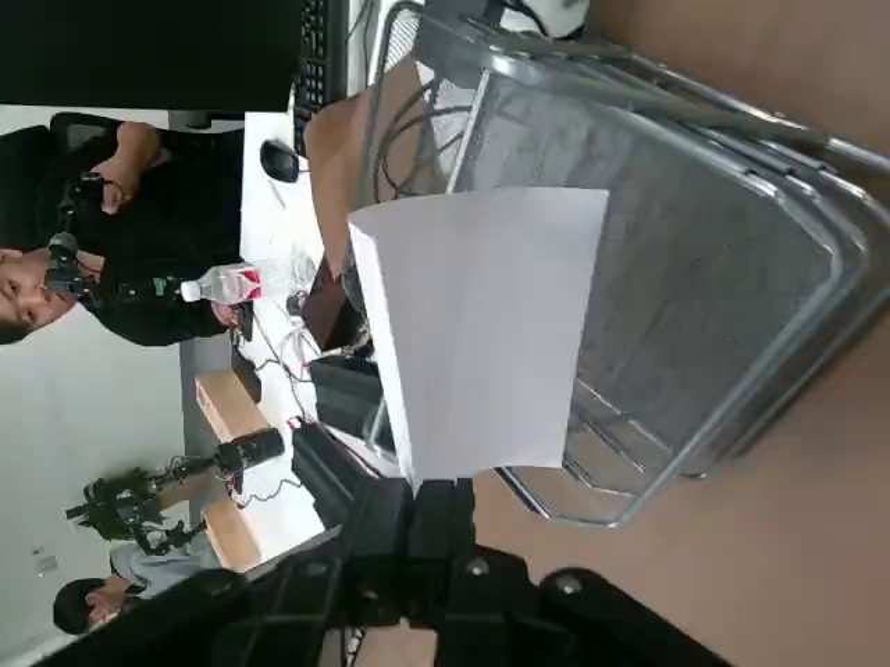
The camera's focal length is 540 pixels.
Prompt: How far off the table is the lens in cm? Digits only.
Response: 46.4

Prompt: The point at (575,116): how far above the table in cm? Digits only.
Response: 16.3

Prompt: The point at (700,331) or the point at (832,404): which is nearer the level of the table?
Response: point at (832,404)

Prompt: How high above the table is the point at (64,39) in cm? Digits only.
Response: 35.9

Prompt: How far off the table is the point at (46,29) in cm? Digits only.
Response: 37.1

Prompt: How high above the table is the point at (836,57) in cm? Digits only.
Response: 0.0

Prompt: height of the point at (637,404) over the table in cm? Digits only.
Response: 15.8

